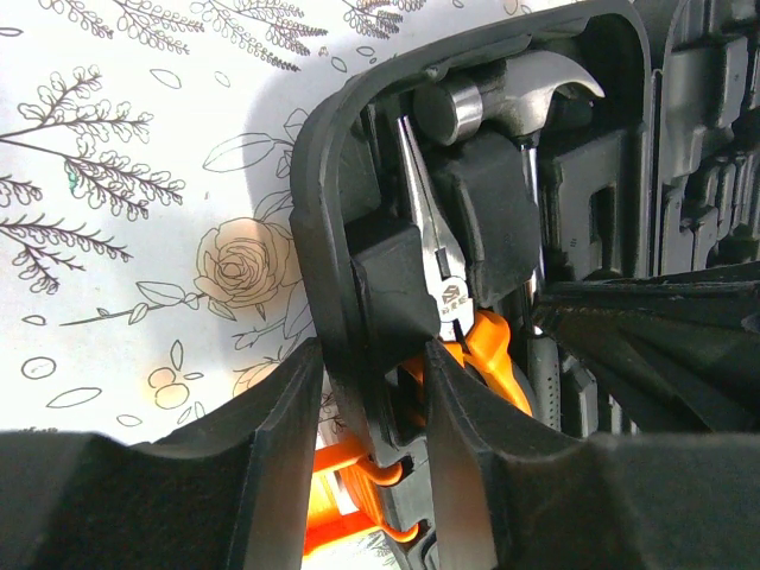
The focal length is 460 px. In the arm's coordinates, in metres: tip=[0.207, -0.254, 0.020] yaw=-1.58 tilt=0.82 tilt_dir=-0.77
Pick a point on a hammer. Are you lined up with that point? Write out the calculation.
Hammer: pixel (511, 92)
Where the gripper would land, going straight down: (371, 348)
Offset right in the image ≈ 0.041 m
Offset up in the image ≈ 0.077 m
Image right, in the arm's axes = (cos(yaw), sin(yaw)) = (cos(-1.58), sin(-1.58)) = (-0.009, -1.000)
Image up, in the arm's axes = (-sin(yaw), cos(yaw)) = (1.000, -0.009)
Move = offset right * image right + offset up * image up = 0.041 * (-0.009, -1.000) + 0.077 * (1.000, -0.009) = (0.077, -0.042) m
New position = tip + move = (0.207, -0.254) + (0.077, -0.042) = (0.284, -0.296) m
Distance to move = sqrt(0.077^2 + (-0.042)^2) = 0.088 m
Lined up (within 0.02 m)? 0.088 >= 0.02, so no
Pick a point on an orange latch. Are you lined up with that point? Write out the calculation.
Orange latch: pixel (328, 527)
Where the gripper would land, going straight down: (371, 348)
Offset right in the image ≈ -0.018 m
Offset up in the image ≈ -0.064 m
Image right, in the arm's axes = (cos(yaw), sin(yaw)) = (cos(-1.58), sin(-1.58)) = (-0.009, -1.000)
Image up, in the arm's axes = (-sin(yaw), cos(yaw)) = (1.000, -0.009)
Move = offset right * image right + offset up * image up = -0.018 * (-0.009, -1.000) + (-0.064) * (1.000, -0.009) = (-0.064, 0.019) m
New position = tip + move = (0.207, -0.254) + (-0.064, 0.019) = (0.143, -0.235) m
Distance to move = sqrt((-0.064)^2 + 0.019^2) = 0.067 m
Lined up (within 0.02 m)? 0.067 >= 0.02, so no
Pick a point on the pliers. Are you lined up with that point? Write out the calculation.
Pliers: pixel (476, 335)
Where the gripper would land, going straight down: (371, 348)
Offset right in the image ≈ 0.036 m
Offset up in the image ≈ -0.001 m
Image right, in the arm's axes = (cos(yaw), sin(yaw)) = (cos(-1.58), sin(-1.58)) = (-0.009, -1.000)
Image up, in the arm's axes = (-sin(yaw), cos(yaw)) = (1.000, -0.009)
Move = offset right * image right + offset up * image up = 0.036 * (-0.009, -1.000) + (-0.001) * (1.000, -0.009) = (-0.001, -0.036) m
New position = tip + move = (0.207, -0.254) + (-0.001, -0.036) = (0.206, -0.290) m
Distance to move = sqrt((-0.001)^2 + (-0.036)^2) = 0.036 m
Lined up (within 0.02 m)? 0.036 >= 0.02, so no
